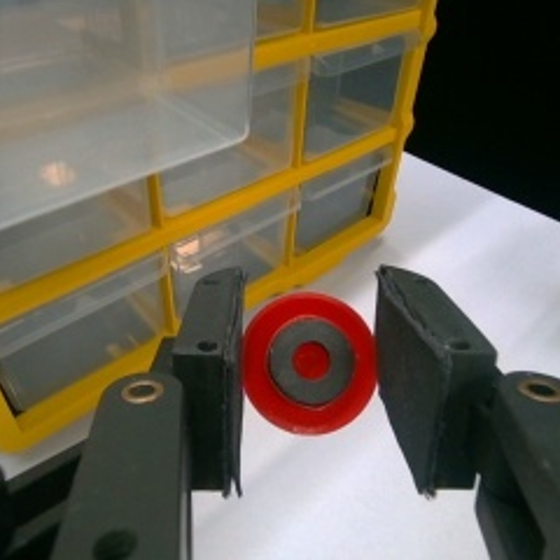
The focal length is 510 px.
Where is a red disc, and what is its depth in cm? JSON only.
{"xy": [302, 418], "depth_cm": 8.7}
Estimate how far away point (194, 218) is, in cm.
32.9
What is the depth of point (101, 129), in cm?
16.3
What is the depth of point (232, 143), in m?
0.20
